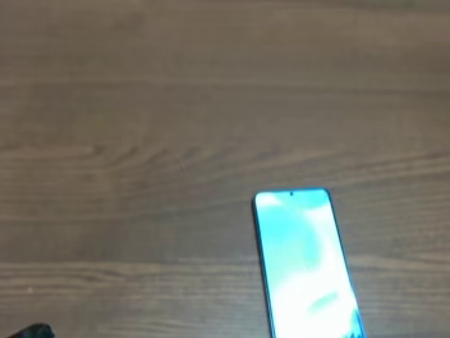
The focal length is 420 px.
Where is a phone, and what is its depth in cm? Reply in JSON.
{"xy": [316, 321], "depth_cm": 34.0}
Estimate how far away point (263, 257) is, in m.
0.363
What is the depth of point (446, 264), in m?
0.391
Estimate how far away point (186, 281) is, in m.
0.353
